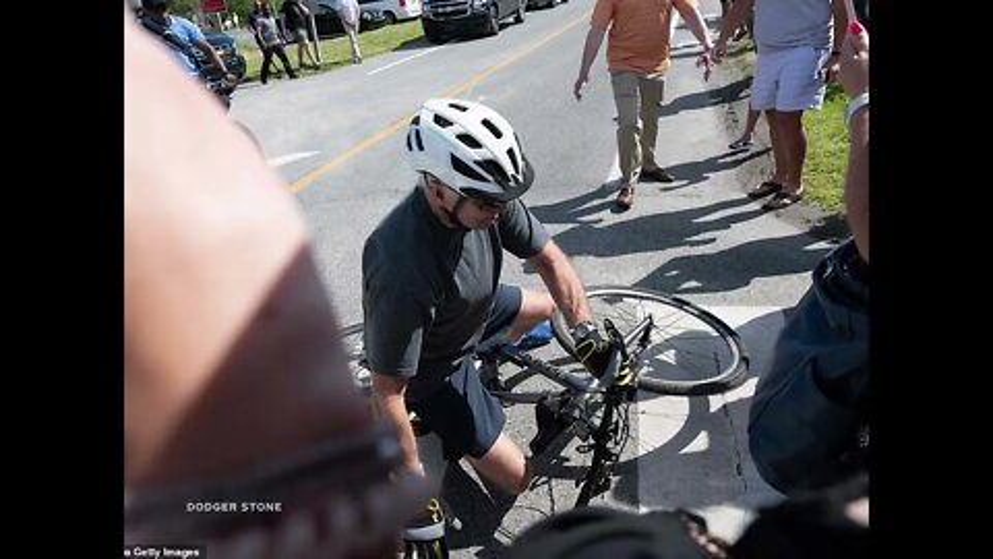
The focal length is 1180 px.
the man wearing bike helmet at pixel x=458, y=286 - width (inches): 21.9
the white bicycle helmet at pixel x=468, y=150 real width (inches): 8.5
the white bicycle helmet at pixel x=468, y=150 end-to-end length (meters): 0.335
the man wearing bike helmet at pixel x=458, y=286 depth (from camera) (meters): 2.987
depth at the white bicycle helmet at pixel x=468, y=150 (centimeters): 291.4
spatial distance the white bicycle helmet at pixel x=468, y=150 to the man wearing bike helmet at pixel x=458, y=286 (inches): 13.7
